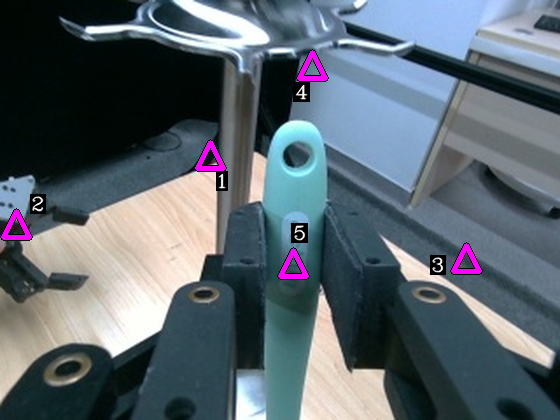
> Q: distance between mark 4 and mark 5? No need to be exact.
Approximately 1793 millimeters.
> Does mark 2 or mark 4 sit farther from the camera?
Mark 4, by depth.
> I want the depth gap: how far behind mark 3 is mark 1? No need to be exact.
Around 248 millimeters, I think.
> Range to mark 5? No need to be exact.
Close to 105 millimeters.
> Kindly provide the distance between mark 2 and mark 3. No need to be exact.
Around 1480 millimeters, point to point.
